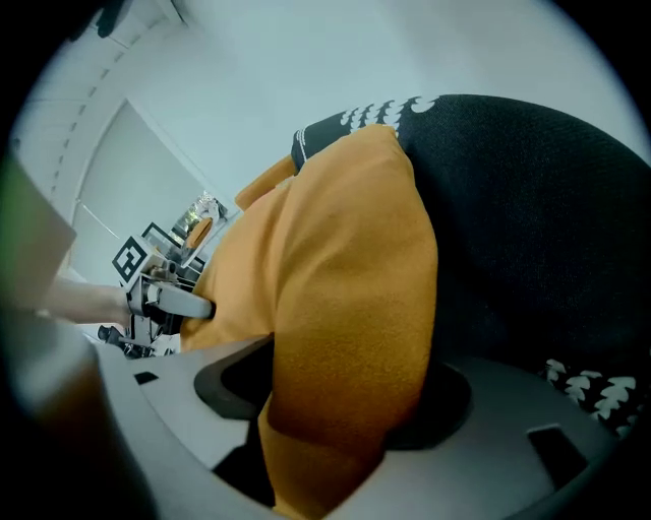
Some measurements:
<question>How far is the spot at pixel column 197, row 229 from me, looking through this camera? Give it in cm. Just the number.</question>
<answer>124.0</answer>
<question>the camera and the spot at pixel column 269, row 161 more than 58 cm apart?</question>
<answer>Yes.</answer>
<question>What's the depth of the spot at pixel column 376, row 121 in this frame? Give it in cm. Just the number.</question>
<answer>25.9</answer>
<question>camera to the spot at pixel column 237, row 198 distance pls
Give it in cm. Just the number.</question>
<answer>99.2</answer>
